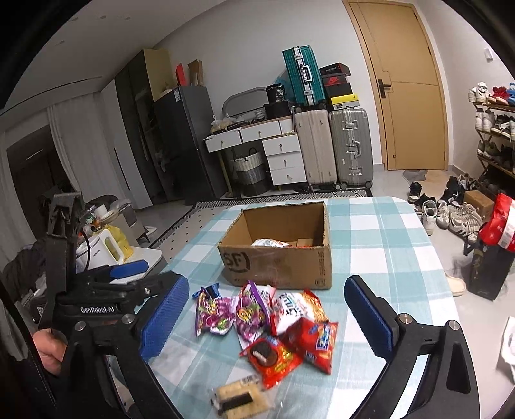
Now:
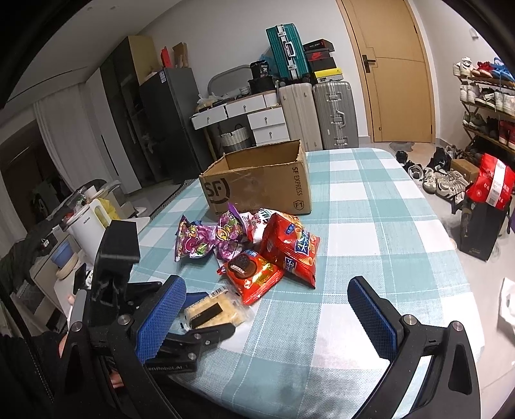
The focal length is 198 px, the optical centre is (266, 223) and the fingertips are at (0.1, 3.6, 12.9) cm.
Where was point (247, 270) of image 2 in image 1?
[268, 358]
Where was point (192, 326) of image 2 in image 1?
[222, 407]
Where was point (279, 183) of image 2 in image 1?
[303, 263]
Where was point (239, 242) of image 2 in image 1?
[261, 327]
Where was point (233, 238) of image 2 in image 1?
[255, 324]
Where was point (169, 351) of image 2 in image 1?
out of view
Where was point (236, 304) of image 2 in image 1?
[263, 394]
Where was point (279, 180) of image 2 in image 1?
[303, 261]
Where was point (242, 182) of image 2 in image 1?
[264, 259]
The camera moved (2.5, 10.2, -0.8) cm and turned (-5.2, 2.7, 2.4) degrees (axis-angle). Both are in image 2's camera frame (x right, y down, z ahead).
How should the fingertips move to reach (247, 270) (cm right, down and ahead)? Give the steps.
Same point in image 1: (268, 358)
Lens distortion: too large to triangulate
Depth by eye ≈ 24.6 cm
Right of the camera ≈ -2.4 cm
Down from the camera ≈ 6.0 cm
Offset = (right, down, depth) - fingertips = (-2.4, 6.0, 24.6) - (0.1, 3.6, 12.9) = (-2.5, 2.4, 11.7) cm
If I closed now, would that point be between the fingertips? no
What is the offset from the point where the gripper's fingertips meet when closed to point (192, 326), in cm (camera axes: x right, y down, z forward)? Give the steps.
Same point in image 1: (222, 407)
Lens distortion: too large to triangulate
Depth by eye ≈ 19.8 cm
Right of the camera ≈ -8.6 cm
Down from the camera ≈ 12.1 cm
Offset = (right, down, depth) - fingertips = (-8.6, 12.1, 19.8) - (0.1, 3.6, 12.9) = (-8.7, 8.5, 6.9) cm
If I closed now, would that point be between the fingertips? no
